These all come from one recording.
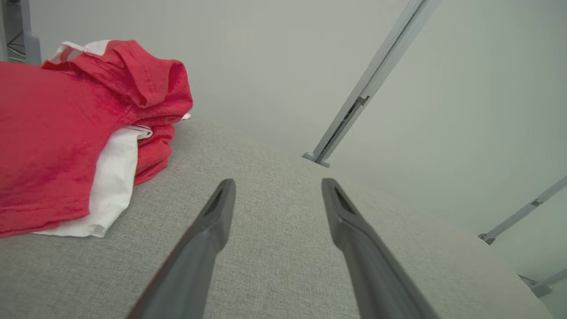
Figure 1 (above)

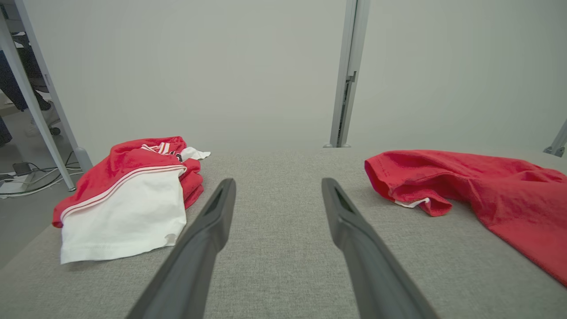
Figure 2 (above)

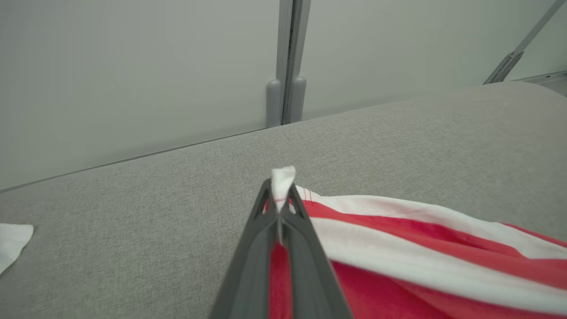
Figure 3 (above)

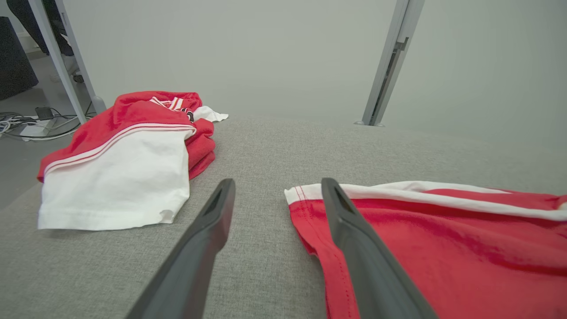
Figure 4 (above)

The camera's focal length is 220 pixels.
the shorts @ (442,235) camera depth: 18.1 centimeters.
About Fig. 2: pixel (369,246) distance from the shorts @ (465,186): 28.7 centimeters.
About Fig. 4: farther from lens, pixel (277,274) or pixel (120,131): Pixel (120,131).
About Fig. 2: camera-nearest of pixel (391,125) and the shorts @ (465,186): The shorts @ (465,186).
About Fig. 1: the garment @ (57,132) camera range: 16.3 centimeters.
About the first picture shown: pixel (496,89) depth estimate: 65.1 centimeters.
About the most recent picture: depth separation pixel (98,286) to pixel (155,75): 55.6 centimeters.
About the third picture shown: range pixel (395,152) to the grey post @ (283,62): 35.7 centimeters.
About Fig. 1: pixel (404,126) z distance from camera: 73.3 centimeters.
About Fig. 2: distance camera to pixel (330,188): 9.7 centimeters.
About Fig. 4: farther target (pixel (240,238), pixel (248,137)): Pixel (248,137).
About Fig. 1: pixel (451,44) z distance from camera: 59.3 centimeters.
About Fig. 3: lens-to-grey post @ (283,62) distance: 51.6 centimeters.
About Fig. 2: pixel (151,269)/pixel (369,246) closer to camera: Pixel (369,246).
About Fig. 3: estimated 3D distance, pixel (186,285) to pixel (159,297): 2.0 centimeters.
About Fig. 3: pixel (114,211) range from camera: 19.6 centimeters.
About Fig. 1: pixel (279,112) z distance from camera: 71.8 centimeters.
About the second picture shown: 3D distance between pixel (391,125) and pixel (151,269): 83.4 centimeters.
